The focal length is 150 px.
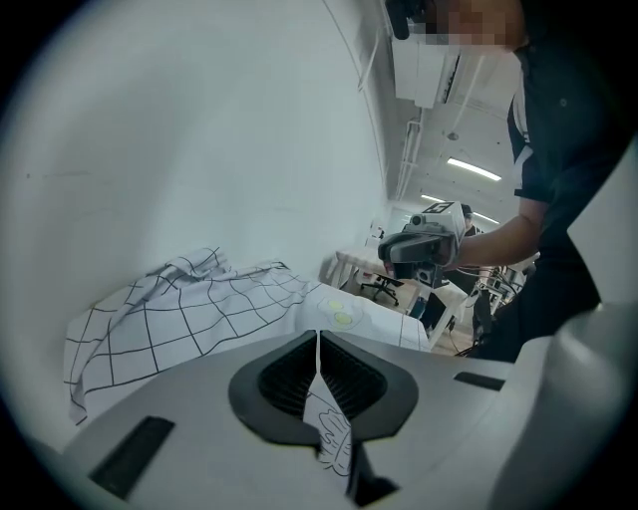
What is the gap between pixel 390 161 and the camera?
322.1 cm

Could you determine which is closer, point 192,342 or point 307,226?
point 192,342

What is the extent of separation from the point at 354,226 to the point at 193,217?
5.805ft

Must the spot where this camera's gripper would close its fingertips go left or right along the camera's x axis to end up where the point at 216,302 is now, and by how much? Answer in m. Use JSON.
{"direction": "left", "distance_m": 0.233}

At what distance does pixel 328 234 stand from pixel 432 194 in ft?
19.70

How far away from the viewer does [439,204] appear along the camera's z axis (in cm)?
24.9

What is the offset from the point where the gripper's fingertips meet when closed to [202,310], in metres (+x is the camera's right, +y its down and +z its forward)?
(-0.240, 0.053, 0.136)

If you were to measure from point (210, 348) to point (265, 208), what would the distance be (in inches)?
18.20

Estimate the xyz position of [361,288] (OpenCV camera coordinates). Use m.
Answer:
(0.709, 0.541, 2.490)

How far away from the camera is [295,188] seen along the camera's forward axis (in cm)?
63.2

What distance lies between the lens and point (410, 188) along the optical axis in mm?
5059

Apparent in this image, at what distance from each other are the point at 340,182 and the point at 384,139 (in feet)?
6.74

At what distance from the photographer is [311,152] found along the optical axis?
642 mm

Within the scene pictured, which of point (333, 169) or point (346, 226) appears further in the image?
point (346, 226)

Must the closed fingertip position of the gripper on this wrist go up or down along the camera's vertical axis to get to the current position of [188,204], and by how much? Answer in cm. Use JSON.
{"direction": "up", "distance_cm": 17.7}

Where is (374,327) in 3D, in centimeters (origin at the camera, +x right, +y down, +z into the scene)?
(13.9, 18.0, 35.1)

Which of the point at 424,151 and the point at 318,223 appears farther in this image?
the point at 424,151

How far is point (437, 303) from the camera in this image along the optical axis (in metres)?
1.23

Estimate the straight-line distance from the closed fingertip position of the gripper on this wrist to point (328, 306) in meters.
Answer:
0.31

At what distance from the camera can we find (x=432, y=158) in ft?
11.34

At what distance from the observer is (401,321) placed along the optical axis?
1.314ft

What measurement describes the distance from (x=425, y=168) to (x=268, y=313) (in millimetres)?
6368

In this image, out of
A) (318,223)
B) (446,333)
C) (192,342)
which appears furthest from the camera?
(446,333)

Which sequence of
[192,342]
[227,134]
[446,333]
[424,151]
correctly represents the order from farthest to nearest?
1. [424,151]
2. [446,333]
3. [227,134]
4. [192,342]

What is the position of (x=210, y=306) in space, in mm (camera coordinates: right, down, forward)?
(-227, 103, 266)

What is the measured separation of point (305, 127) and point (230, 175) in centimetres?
43.3

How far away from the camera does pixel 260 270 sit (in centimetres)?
46.8
